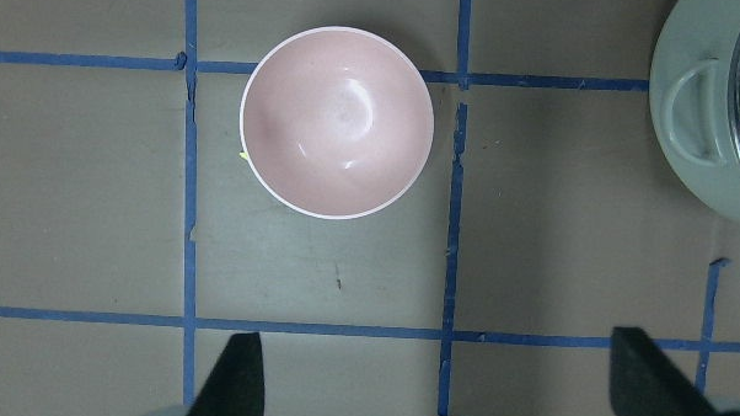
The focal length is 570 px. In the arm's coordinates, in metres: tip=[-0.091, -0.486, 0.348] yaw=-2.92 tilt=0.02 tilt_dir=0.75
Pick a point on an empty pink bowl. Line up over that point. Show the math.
Empty pink bowl: pixel (338, 122)
Where the gripper would land: (409, 171)
Gap right in the image ≈ -0.061 m
Gap up in the image ≈ 0.034 m
Image right, in the arm's axes = (cos(yaw), sin(yaw)) = (cos(-2.92), sin(-2.92)) = (-0.976, -0.220)
Image up, in the arm's axes = (-sin(yaw), cos(yaw)) = (0.220, -0.976)
Move = gap right × image right + gap up × image up = -0.061 × (-0.976, -0.220) + 0.034 × (0.220, -0.976) = (0.067, -0.020) m
New position = tip + move = (-0.091, -0.486) + (0.067, -0.020) = (-0.024, -0.506) m
Distance to move = √(0.067² + (-0.020)²) = 0.070 m
Lined up before moving (within 0.02 m)? 0.070 ≥ 0.02, so no
